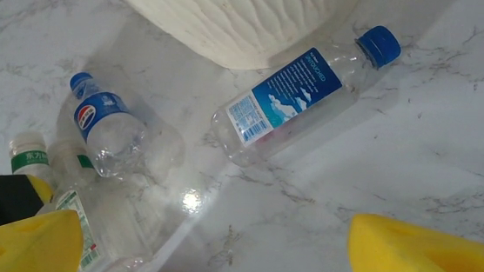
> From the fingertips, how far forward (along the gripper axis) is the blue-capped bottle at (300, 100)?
roughly 171 millimetres
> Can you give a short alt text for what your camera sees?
Plastic bottles on a marbled surface between yellow gripper fingers
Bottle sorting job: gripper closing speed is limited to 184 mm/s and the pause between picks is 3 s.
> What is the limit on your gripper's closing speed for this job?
The gripper closing speed is limited to 184 mm/s.
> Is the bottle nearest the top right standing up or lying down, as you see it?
It is lying on its side.
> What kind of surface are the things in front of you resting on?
They are on a pale, shiny surface with grey marble-like veining.
